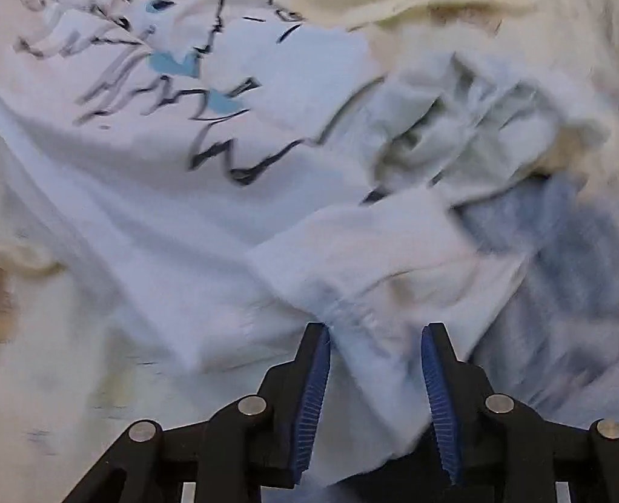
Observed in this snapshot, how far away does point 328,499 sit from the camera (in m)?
0.14

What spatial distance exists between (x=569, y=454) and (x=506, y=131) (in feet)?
0.58

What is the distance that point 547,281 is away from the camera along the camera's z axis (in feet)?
0.61

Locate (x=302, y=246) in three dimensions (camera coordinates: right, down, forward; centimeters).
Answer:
(-0.3, -0.2, 14.5)

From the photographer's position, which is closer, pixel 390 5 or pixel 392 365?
pixel 392 365

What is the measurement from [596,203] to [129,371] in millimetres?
329

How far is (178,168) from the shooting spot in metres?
0.18

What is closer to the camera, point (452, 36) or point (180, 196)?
point (180, 196)

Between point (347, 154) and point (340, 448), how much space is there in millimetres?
132

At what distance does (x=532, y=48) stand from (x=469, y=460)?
1.162ft

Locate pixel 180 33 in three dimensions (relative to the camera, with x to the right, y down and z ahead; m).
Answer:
(-0.100, -0.153, 0.226)

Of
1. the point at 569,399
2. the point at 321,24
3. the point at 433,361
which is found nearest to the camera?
the point at 433,361

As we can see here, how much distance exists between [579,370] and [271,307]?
16.3cm

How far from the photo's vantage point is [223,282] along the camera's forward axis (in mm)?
163

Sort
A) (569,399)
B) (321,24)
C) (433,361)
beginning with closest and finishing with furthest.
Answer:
1. (433,361)
2. (569,399)
3. (321,24)

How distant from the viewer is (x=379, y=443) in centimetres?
13.3

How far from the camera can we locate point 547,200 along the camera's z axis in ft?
0.61

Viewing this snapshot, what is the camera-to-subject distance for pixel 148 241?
0.17 m

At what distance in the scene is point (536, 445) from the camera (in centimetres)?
5.6

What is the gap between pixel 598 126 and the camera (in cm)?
16.8

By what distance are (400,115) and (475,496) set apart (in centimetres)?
18.8

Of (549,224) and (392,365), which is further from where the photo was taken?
(549,224)

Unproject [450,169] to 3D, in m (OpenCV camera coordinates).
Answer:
(0.073, -0.043, 0.182)
